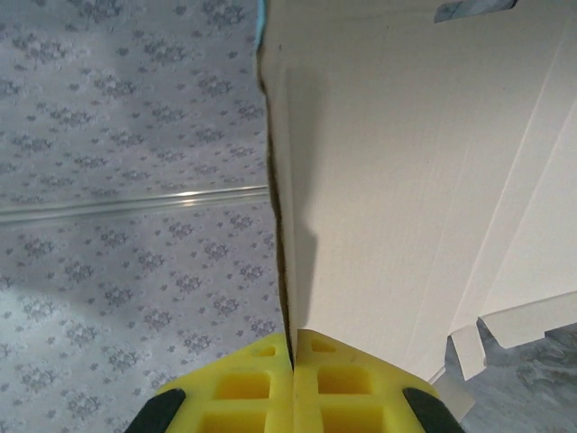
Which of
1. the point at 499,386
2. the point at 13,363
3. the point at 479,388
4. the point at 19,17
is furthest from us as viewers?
the point at 13,363

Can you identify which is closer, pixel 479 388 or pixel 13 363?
pixel 479 388

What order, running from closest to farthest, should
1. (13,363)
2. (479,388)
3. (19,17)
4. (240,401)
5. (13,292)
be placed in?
(240,401) → (19,17) → (479,388) → (13,363) → (13,292)

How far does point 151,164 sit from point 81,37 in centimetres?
27.6

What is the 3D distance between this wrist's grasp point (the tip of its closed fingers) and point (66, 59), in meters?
0.46

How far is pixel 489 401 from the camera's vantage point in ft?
1.56

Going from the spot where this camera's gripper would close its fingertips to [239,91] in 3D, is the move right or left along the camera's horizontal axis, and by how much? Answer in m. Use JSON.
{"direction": "left", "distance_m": 0.076}

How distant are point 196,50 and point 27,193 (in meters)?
0.44

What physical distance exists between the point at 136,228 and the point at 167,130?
10.02 inches

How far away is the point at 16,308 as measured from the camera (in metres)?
0.61

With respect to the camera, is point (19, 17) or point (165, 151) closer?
point (19, 17)

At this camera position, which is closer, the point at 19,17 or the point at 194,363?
the point at 19,17

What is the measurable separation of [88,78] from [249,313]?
0.49 metres

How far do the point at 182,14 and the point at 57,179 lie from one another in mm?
402

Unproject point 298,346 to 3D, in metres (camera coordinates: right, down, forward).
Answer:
(0.002, 0.030, 0.081)

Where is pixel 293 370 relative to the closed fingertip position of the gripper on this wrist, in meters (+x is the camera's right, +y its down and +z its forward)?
(0.000, -0.005, -0.023)

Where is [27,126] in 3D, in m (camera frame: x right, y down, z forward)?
(-0.365, -0.125, 0.484)

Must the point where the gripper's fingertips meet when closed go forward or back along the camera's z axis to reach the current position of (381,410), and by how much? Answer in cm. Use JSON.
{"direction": "back", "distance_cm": 3.5}

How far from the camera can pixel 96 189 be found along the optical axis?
67.1cm

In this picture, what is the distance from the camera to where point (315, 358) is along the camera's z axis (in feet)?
0.25

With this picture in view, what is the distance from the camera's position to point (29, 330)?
604 mm

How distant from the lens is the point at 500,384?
45.4cm

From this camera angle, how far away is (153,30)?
39.6 cm

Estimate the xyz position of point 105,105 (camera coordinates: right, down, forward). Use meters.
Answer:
(-0.255, -0.154, 0.484)

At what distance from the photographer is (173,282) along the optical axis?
0.70 meters

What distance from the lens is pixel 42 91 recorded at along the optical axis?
1.434ft

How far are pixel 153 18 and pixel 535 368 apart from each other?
589 mm
